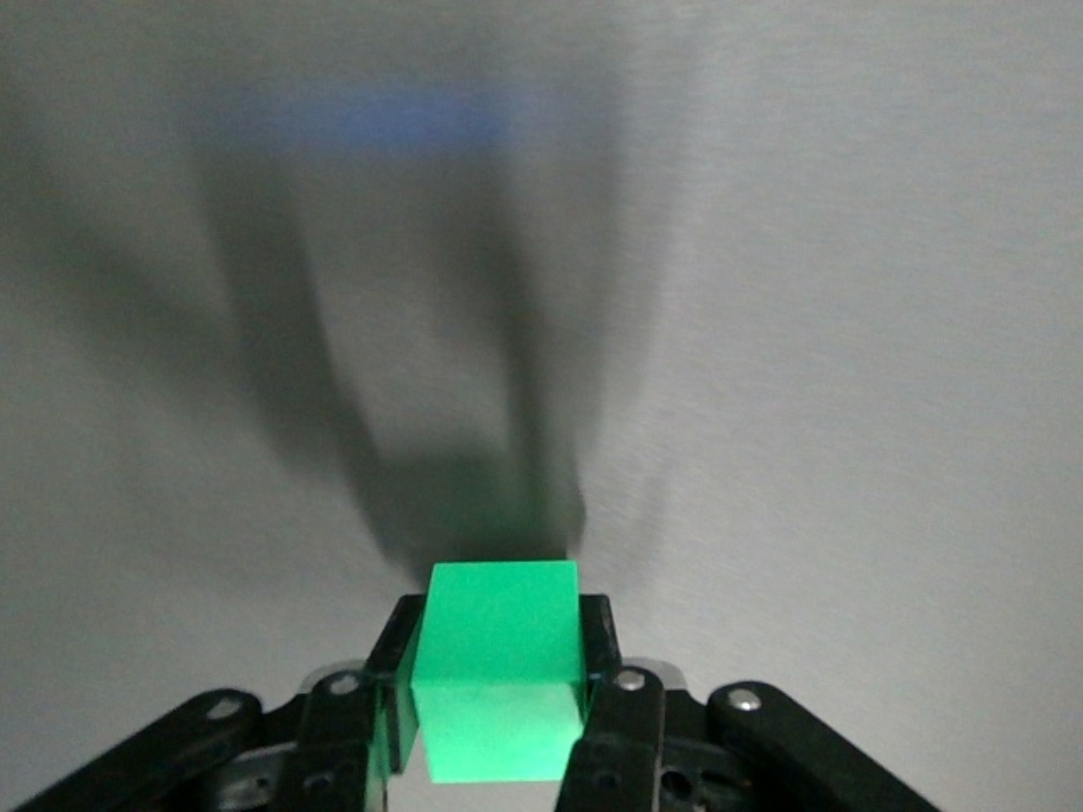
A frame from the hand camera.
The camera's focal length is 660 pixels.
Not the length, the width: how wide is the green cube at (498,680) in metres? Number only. 0.034
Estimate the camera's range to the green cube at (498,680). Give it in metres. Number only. 0.130
